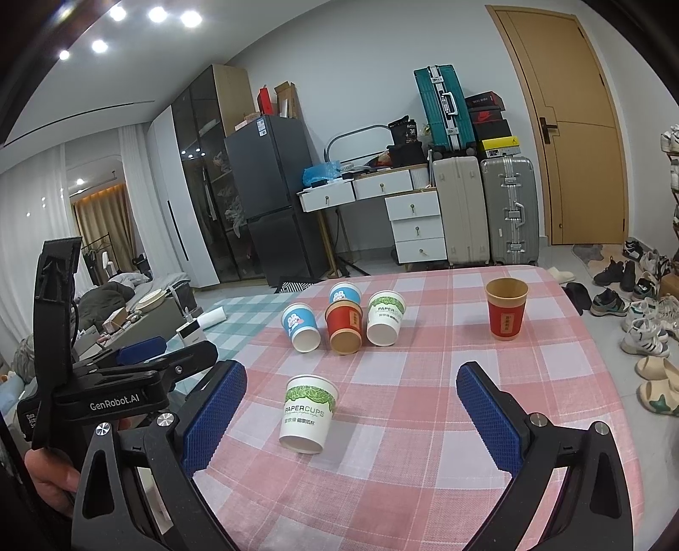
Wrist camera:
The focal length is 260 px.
Estimate how far from the lens pixel (172, 250) is. A rough figure will do.
About 2.9 m.
Tell me: pixel (353, 90) or pixel (470, 276), which is nearer the camera?
Looks like pixel (470, 276).
Work out how far pixel (193, 130) is from the camera's viewpoint. A rough figure will do.
It's 2.1 m away.
In this image, is pixel (220, 109) over 3 m away from the camera?
no
Please report the distance between the lens and pixel (293, 151). A rough figure will do.
About 2.1 m from the camera.
Please estimate how far pixel (470, 276) lies from pixel (383, 216). A rough figure will do.
Approximately 1.9 m.
How far off is pixel (383, 216) from whoever took this picture? A rough figure will do.
Looks like 2.4 m.
